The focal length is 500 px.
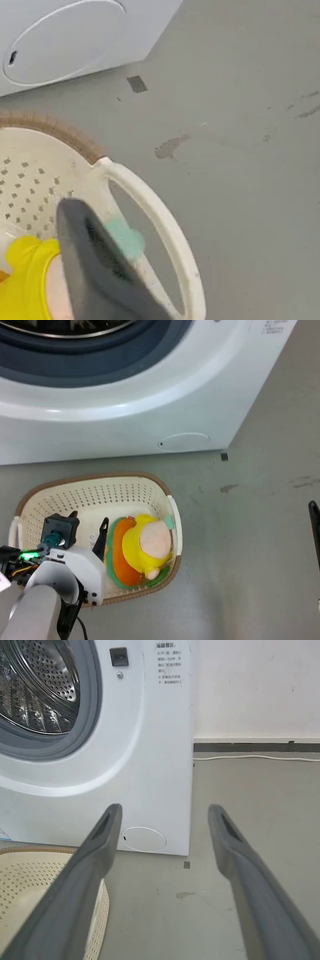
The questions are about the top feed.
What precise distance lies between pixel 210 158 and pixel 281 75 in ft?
0.51

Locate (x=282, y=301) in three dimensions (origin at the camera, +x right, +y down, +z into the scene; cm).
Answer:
(11.5, 13.9, 54.1)

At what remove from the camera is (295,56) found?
2.307 ft

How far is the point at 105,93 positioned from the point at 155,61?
7.9cm

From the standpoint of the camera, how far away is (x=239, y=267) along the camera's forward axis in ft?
1.78

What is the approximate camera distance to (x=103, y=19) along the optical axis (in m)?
0.47

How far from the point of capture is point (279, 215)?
590 mm

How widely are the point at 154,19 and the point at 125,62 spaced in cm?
6.1

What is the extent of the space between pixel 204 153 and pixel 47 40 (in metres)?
0.22

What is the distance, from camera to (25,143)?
359 millimetres

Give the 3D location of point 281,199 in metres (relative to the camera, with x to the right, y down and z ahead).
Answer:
(0.121, 0.043, 0.600)

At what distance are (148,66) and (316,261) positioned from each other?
27.3 cm

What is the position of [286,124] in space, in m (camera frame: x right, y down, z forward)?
(0.133, -0.038, 0.651)

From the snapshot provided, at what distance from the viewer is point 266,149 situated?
2.046ft

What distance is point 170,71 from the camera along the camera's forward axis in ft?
2.04

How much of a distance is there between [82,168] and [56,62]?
0.17 meters

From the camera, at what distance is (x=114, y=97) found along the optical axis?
1.895 feet

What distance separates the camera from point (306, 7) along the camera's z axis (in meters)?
0.75
